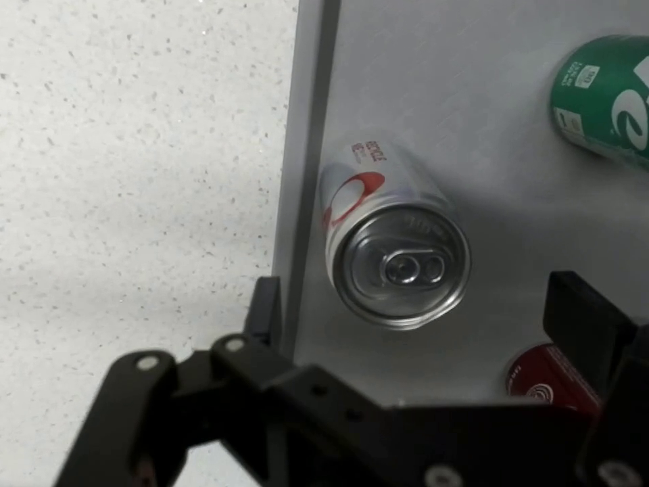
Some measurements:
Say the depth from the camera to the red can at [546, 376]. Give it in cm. 30.5 cm
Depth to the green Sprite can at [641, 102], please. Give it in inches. 7.6 in
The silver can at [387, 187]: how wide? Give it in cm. 5.1 cm
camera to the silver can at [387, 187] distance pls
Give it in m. 0.187 m
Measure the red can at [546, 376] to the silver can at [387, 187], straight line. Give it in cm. 19.5 cm
